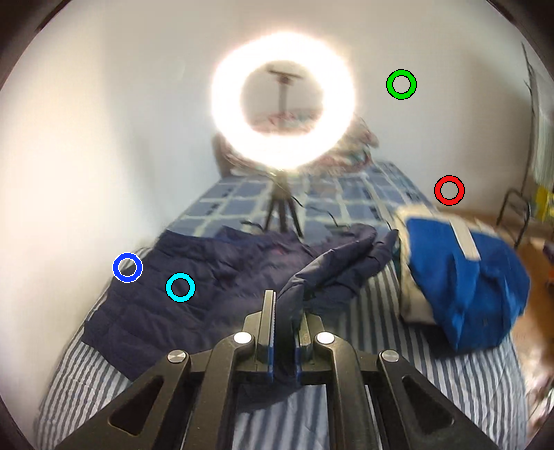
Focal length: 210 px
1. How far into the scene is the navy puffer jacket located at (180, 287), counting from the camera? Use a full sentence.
The distance from the camera to the navy puffer jacket located at (180, 287) is 0.393 m.
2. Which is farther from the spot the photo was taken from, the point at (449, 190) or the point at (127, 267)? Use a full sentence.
Checking the point at (449, 190) against the point at (127, 267), the farther from the camera turns out to be the point at (449, 190).
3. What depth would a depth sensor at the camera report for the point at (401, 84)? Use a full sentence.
The z-distance from the camera to the point at (401, 84) is 0.954 m.
